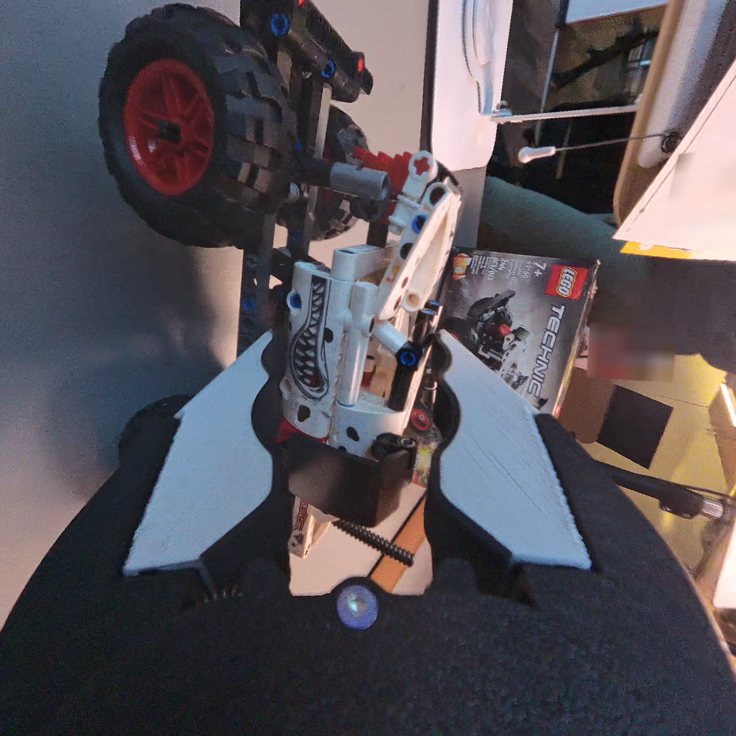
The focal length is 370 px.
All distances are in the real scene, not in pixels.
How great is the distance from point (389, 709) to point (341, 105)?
25.6cm

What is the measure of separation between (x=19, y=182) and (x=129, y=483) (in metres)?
0.10

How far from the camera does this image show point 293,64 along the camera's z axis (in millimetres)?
116

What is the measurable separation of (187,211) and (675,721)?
0.14 meters

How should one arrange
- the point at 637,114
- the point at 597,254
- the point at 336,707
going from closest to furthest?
the point at 336,707, the point at 637,114, the point at 597,254

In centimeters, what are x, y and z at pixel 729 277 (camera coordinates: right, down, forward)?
(41.1, -10.2, 43.1)

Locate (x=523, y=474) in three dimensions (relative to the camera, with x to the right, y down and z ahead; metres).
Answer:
(0.032, 0.022, 0.077)

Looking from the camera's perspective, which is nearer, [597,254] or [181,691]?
[181,691]

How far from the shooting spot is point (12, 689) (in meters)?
0.05

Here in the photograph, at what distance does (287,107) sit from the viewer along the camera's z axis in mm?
102

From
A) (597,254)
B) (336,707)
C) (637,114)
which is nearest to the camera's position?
(336,707)

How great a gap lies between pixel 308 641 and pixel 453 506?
0.03m

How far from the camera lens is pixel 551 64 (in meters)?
2.93

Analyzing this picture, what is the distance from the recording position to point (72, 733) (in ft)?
0.13

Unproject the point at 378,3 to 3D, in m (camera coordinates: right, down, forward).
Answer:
(0.005, -0.213, 0.217)

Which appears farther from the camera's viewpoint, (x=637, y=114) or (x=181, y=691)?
(x=637, y=114)

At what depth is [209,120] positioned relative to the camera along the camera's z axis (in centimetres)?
9.6

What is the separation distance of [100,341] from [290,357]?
7.6 centimetres

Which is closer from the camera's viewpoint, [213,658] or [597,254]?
[213,658]

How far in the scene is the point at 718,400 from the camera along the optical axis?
326.7 centimetres

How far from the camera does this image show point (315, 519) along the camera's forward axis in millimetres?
154

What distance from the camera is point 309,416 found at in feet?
0.43

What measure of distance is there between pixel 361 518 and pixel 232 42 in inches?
5.58
